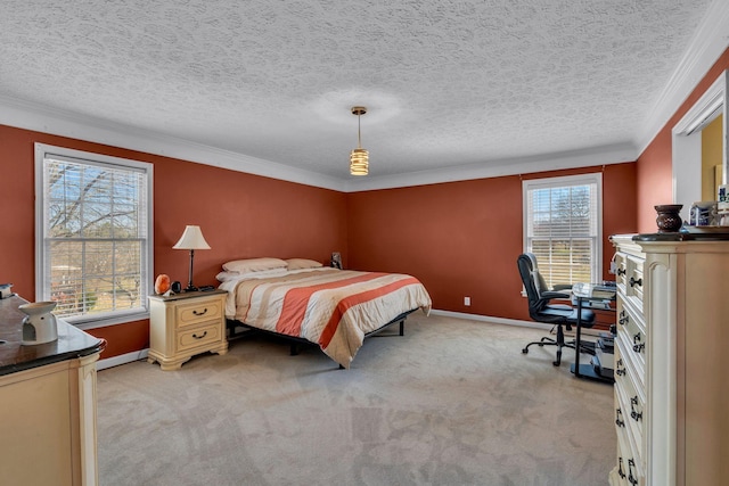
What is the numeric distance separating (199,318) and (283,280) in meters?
1.00

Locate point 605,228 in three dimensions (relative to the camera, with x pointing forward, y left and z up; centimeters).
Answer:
(434, -310, 19)

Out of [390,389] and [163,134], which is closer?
[390,389]

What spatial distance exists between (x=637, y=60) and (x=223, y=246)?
4499 millimetres

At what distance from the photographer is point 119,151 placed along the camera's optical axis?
3539mm

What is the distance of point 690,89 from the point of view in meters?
2.28

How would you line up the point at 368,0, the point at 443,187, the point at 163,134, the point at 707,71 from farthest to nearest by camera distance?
the point at 443,187, the point at 163,134, the point at 707,71, the point at 368,0

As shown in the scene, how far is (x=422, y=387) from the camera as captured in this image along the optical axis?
292 cm

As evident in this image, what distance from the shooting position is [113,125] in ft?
11.2

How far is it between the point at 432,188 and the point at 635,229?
9.09ft

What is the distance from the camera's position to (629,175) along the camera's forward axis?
4219 mm

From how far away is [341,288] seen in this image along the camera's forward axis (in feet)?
11.9

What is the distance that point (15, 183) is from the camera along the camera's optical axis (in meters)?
2.89

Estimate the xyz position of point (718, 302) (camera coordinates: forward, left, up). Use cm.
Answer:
(98, -102, -17)

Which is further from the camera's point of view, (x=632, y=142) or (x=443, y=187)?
(x=443, y=187)

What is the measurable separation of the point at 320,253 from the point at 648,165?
4.66 meters

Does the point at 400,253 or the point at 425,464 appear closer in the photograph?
the point at 425,464

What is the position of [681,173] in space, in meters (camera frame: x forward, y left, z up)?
(2.64, -2.48, 0.54)

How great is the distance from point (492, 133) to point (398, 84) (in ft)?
5.51

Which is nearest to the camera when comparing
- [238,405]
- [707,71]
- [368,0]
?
[368,0]

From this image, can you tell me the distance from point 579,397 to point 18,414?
335 centimetres

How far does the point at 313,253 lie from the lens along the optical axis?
5949 mm

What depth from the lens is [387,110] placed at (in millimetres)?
3059
